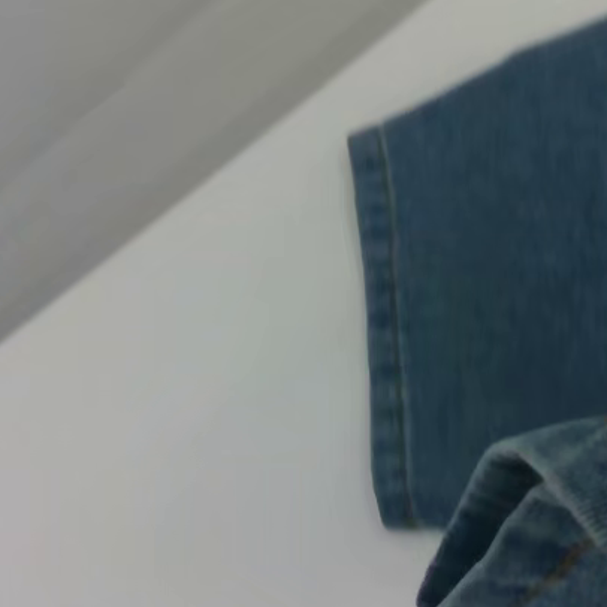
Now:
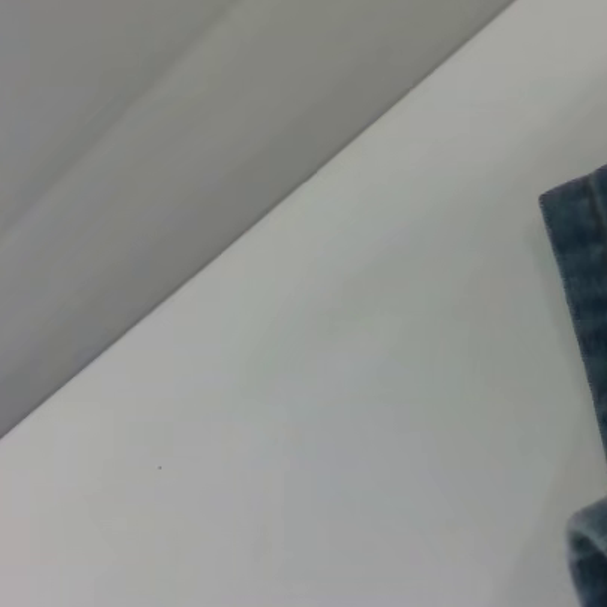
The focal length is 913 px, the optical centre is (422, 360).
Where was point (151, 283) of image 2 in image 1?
[89, 263]
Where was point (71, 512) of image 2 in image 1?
[14, 432]
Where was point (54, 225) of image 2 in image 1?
[15, 217]
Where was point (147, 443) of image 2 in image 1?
[79, 376]
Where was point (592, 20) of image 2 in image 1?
[415, 78]
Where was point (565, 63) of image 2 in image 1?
[397, 106]
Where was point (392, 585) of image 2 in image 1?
[263, 464]
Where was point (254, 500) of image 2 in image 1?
[162, 412]
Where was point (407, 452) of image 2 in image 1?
[278, 370]
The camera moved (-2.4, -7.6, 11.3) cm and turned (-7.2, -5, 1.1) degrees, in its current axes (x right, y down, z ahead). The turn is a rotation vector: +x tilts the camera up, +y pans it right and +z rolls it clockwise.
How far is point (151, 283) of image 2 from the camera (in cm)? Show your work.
Same point in image 1: (89, 263)
Lens distortion: small
With the camera's turn undone = (89, 263) rotated by (7.2, 5, -1.1) degrees = (168, 155)
Disparity in y = 155 - 283 = -128 px
Pixels from centre = 155 - 360 = -205 px
Depth = (focal length × move down - pixels from centre × move ahead) / disparity = (913 × (-7.6) - (-205) × 11.3) / (-128) = (-6938.8 - (-2316.5)) / (-128) = -4622.3 / (-128) = 36.1 cm
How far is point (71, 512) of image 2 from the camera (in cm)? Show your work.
Same point in image 1: (14, 432)
Lens distortion: small
With the camera's turn undone = (14, 432) rotated by (7.2, 5, -1.1) degrees = (107, 323)
Disparity in y = 323 - 512 = -189 px
Pixels from centre = 323 - 360 = -37 px
Depth = (focal length × move down - pixels from centre × move ahead) / disparity = (913 × (-7.6) - (-37) × 11.3) / (-189) = (-6938.8 - (-418.1)) / (-189) = -6520.7 / (-189) = 34.5 cm
